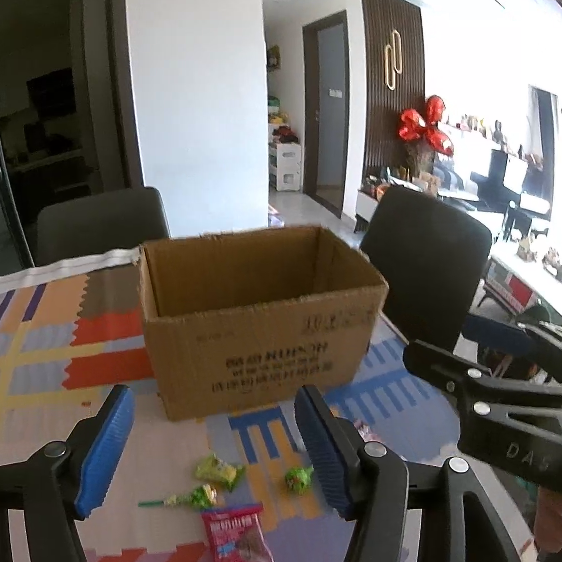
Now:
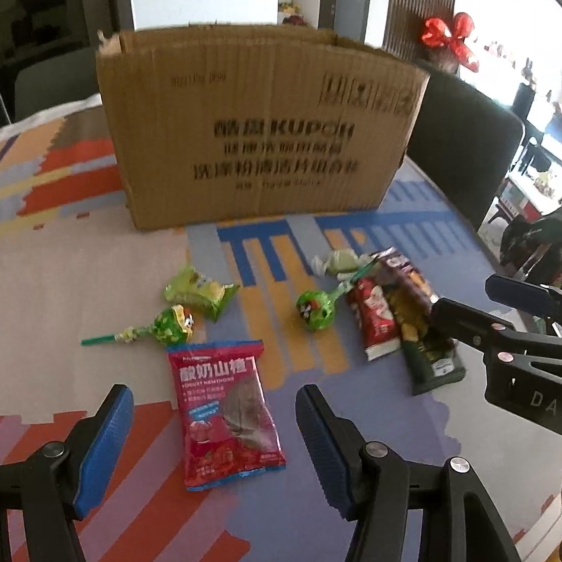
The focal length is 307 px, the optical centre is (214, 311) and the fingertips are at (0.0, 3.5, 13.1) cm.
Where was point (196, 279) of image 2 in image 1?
[217, 463]
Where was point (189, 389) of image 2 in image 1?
[216, 536]
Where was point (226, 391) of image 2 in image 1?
[239, 535]
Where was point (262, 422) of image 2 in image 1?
[262, 552]
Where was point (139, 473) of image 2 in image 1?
out of view
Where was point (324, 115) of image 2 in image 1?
[305, 342]
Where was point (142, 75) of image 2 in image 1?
[176, 335]
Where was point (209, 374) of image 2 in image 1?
[229, 526]
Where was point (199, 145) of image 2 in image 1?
[216, 372]
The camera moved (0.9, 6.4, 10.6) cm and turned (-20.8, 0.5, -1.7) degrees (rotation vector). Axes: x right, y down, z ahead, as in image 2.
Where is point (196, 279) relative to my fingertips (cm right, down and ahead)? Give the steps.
In image 1: (217, 463)
Lens distortion: too large to triangulate
Depth ≈ 20.5 cm
Right of the camera = (x - centre x) · depth / focal length = (196 - 214) · 20.5 / 307 = -1.2 cm
Down from the camera = (y - centre y) · depth / focal length = (279 - 311) · 20.5 / 307 = -2.1 cm
Offset = (right, down, depth) - fingertips = (-1.2, -2.1, 20.5) - (0.0, 3.5, 13.1) = (-1.2, -5.6, 7.4) cm
Between the fingers? no
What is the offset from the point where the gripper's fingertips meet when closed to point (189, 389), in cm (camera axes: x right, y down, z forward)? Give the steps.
In image 1: (216, 536)
Lens distortion: large, but it has little effect on this depth
Without the rotation = (216, 536) rotated by (20.8, -0.5, 1.7) degrees = (209, 396)
Disparity in x = 209 - 189 = 20 px
Pixels from centre = 209 - 214 = -5 px
Depth = (focal length · move right - pixels from centre · move ahead) / disparity = (307 · 0.9 - (-5) · 10.6) / 20 = (276.3 - (-53)) / 20 = 329.3 / 20 = 16.5 cm
Right of the camera = (x - centre x) · depth / focal length = (189 - 214) · 16.5 / 307 = -1.3 cm
Down from the camera = (y - centre y) · depth / focal length = (389 - 311) · 16.5 / 307 = 4.2 cm
Offset = (right, down, depth) - fingertips = (-1.3, 4.2, 16.5) - (0.0, 3.5, 13.1) = (-1.3, 0.7, 3.4) cm
Between the fingers? no
